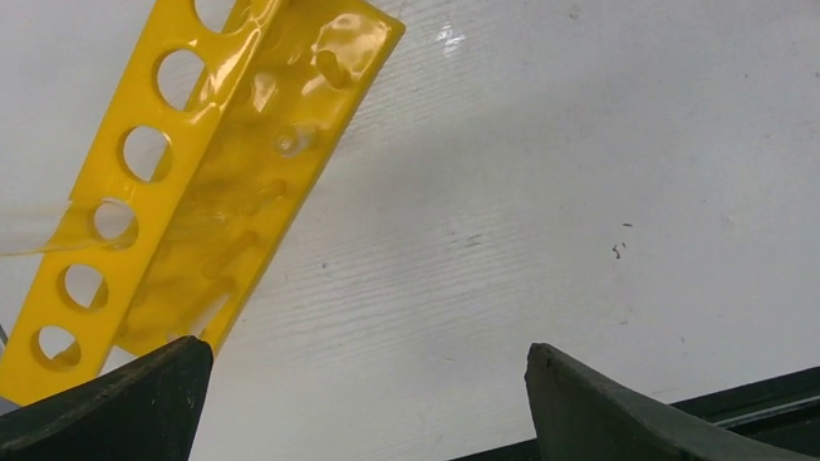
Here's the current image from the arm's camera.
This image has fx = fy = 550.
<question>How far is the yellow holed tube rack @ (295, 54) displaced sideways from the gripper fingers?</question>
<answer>left by 4.1 centimetres</answer>
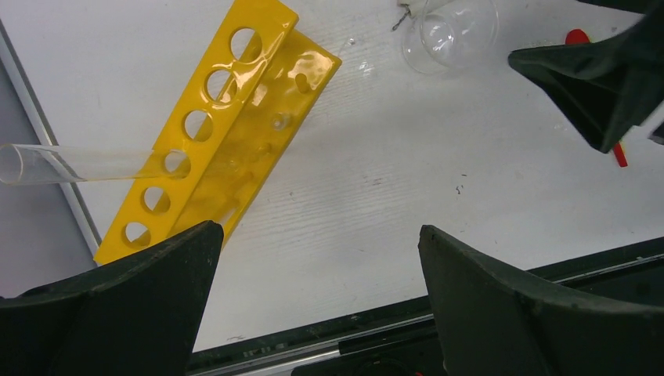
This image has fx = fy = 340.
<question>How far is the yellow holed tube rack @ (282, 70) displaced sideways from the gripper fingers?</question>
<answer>left by 3.9 centimetres</answer>
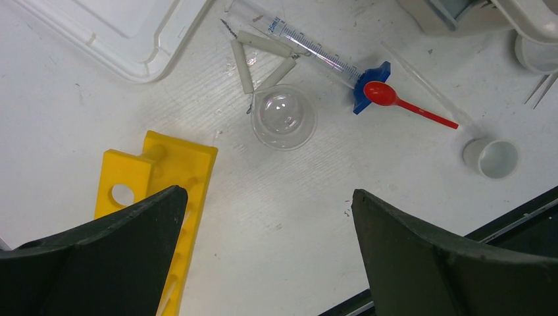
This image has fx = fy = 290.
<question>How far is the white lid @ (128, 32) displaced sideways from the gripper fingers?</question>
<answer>left by 14.8 centimetres</answer>
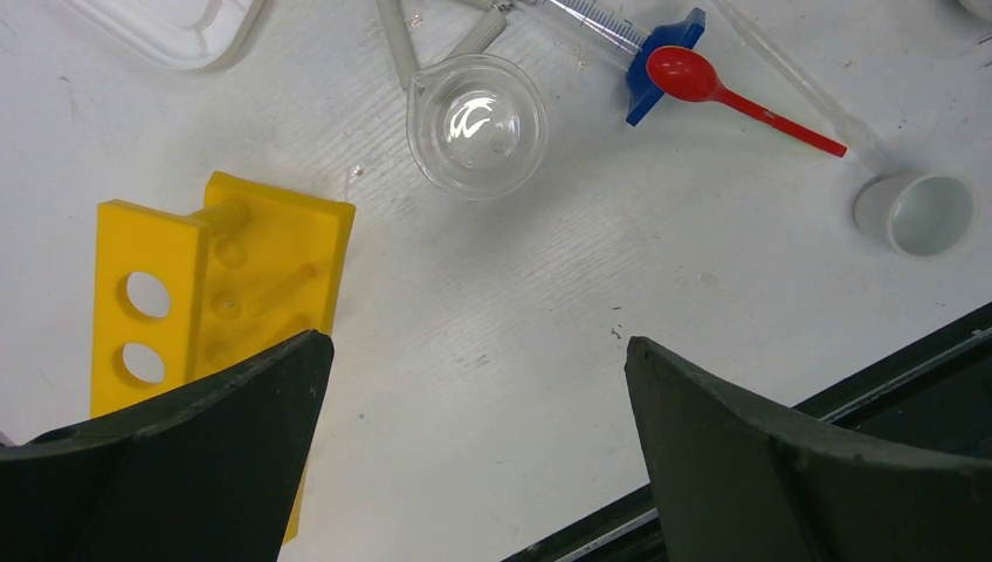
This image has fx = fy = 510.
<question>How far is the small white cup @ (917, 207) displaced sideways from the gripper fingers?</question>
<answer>right by 23.3 centimetres</answer>
